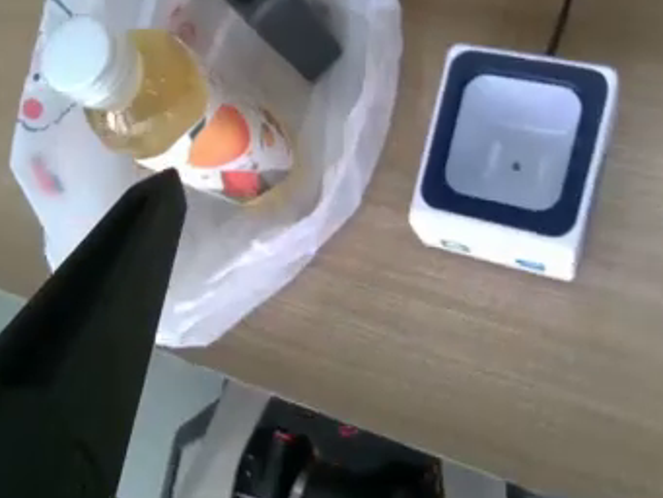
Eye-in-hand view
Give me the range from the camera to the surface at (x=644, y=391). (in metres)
0.340 metres from the camera.

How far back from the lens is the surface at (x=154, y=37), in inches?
It's roughly 12.3 inches from the lens.

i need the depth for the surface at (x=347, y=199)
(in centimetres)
The surface at (x=347, y=199) sits about 36.9 centimetres away.

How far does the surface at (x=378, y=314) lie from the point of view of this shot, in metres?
It's about 0.399 metres away.

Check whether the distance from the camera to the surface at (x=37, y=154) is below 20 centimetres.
no

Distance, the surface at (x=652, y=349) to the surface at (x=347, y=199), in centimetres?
~19.0 centimetres

